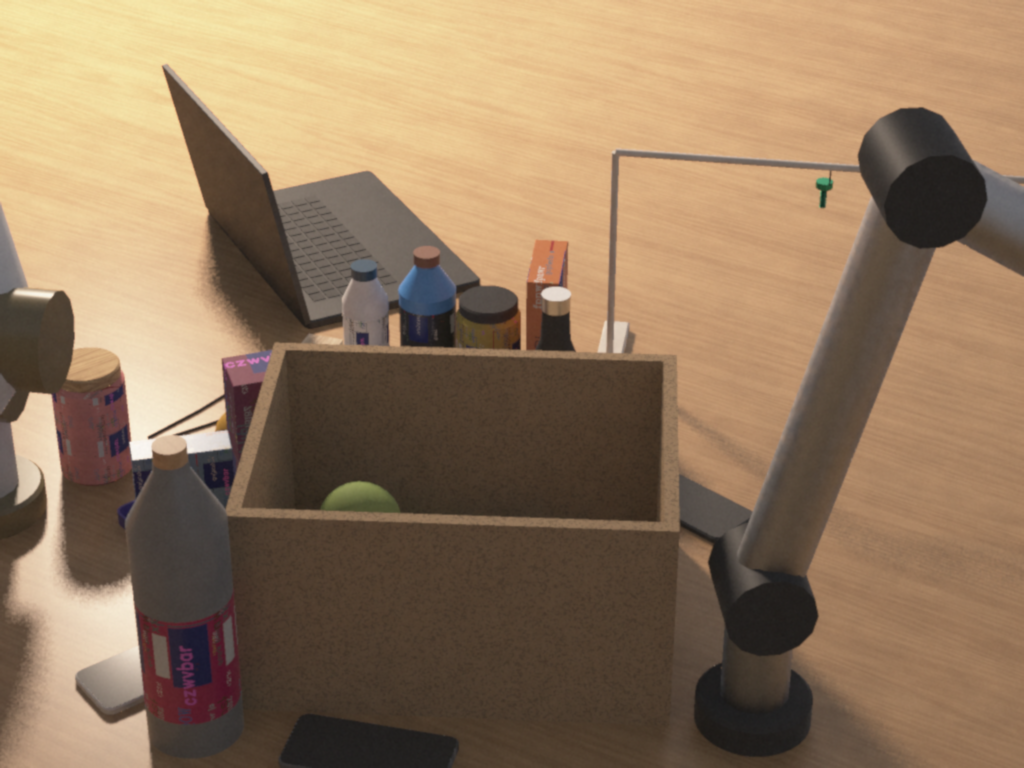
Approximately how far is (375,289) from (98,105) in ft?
2.91

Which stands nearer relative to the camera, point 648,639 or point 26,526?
point 648,639

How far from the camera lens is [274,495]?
6.978 feet

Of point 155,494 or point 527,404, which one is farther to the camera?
point 527,404

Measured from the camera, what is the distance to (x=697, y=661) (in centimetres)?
210.3

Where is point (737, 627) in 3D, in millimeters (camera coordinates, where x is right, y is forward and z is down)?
(197, 1912, 213)

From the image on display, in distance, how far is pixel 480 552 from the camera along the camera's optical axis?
1.93 metres

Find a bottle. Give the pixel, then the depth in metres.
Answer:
[427,303], 2.474 metres

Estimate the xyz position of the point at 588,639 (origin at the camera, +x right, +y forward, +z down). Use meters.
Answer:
(0.069, 1.976, 0.230)

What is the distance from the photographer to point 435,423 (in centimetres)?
220.5

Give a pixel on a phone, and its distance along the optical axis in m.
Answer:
[363, 746], 1.986 m

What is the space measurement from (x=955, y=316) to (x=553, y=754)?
37.16 inches

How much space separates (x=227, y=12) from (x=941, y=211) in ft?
6.56

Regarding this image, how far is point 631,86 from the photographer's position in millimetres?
3251

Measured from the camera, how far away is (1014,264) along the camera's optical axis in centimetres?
174.4

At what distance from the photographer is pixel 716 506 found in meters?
2.31

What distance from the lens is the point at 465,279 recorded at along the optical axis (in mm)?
2722

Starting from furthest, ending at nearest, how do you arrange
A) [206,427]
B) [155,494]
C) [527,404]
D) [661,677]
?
1. [206,427]
2. [527,404]
3. [661,677]
4. [155,494]

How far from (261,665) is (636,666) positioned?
13.54 inches
